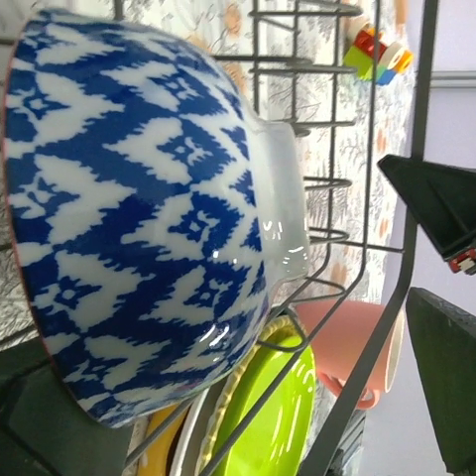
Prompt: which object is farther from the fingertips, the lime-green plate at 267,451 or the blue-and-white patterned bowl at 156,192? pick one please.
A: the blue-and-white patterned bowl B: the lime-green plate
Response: B: the lime-green plate

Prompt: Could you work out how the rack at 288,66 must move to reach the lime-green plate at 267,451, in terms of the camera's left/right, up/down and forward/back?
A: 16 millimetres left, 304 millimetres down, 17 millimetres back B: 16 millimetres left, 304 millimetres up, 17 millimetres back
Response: A: 16 millimetres left, 304 millimetres down, 17 millimetres back

